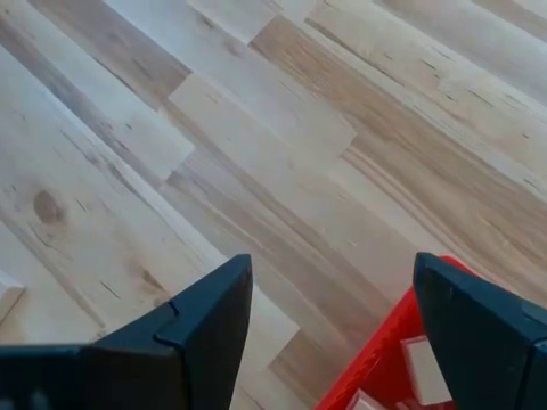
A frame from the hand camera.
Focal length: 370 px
The vertical component of the red bin at [392, 353]'s offset from the gripper axis, in the wrist image, is 91 mm down.
The red bin at [392, 353] lies ahead of the gripper tips, along the gripper axis, by 65 mm.
Relative to my fingers, the red bin at [392, 353] is on my right.
